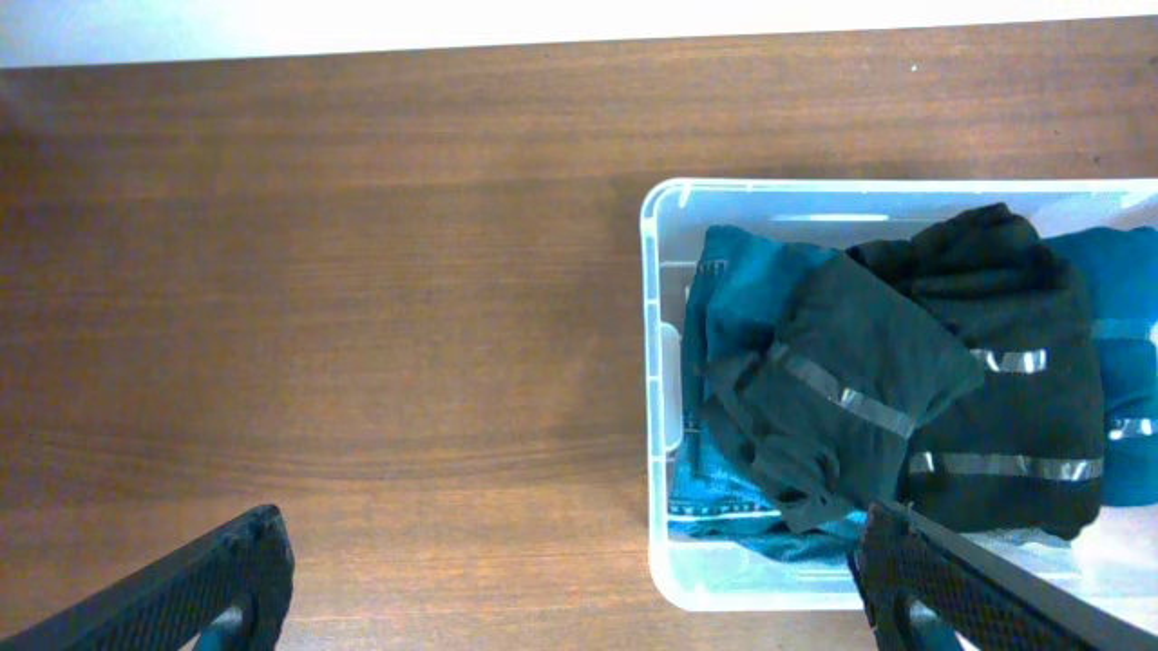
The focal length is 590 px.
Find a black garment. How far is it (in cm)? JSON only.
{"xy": [818, 405], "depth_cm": 36.6}
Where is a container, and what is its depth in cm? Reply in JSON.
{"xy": [829, 214], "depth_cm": 43.8}
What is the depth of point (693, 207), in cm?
42.4
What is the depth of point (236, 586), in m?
0.079
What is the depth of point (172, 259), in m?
0.537
